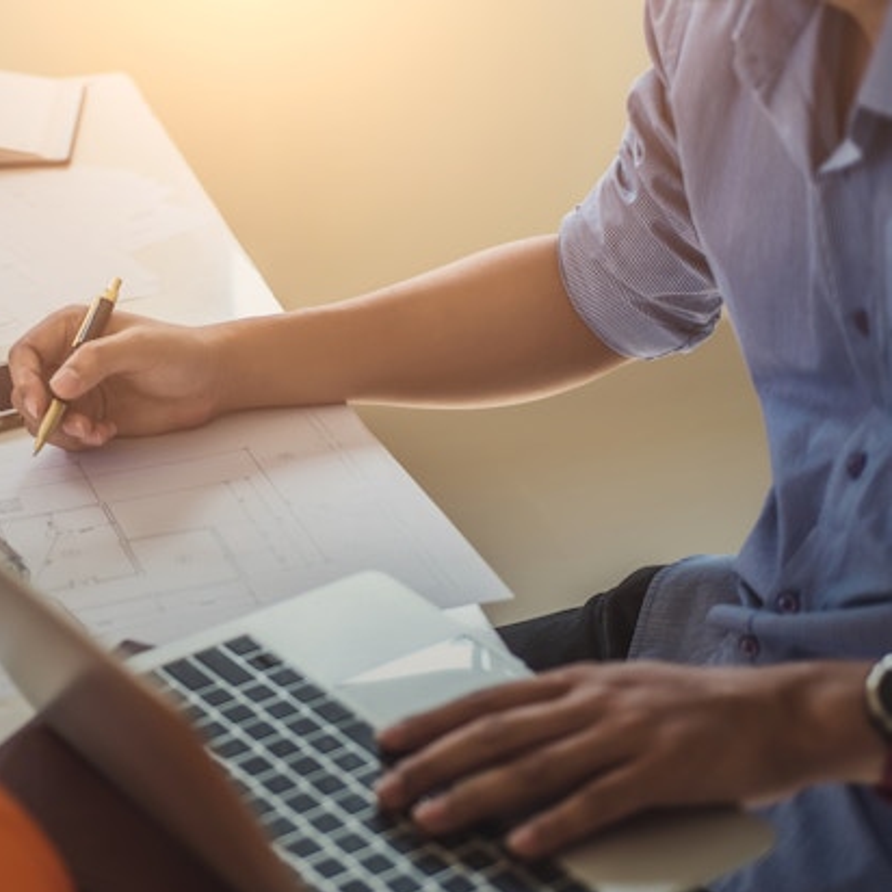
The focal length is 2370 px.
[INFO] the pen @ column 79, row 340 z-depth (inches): 57.0
